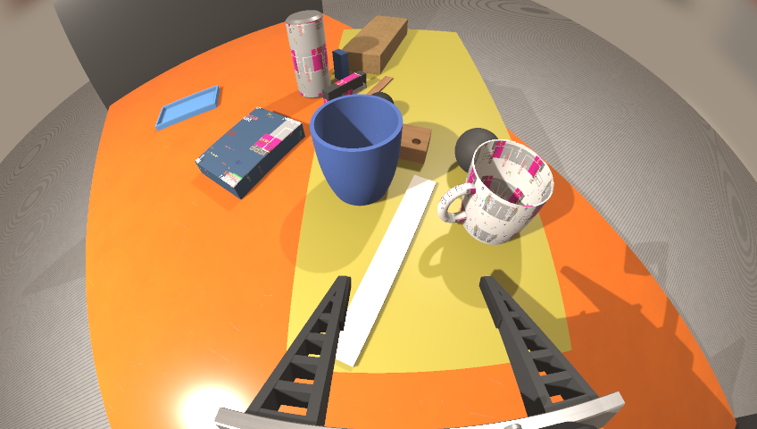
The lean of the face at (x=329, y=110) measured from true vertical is 1 degree.
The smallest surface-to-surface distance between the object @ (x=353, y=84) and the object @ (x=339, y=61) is 27 mm.
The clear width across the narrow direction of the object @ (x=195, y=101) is 61 mm.
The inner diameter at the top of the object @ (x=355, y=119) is 77 mm.
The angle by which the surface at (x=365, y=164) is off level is 89 degrees.
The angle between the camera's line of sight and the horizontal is 57 degrees.
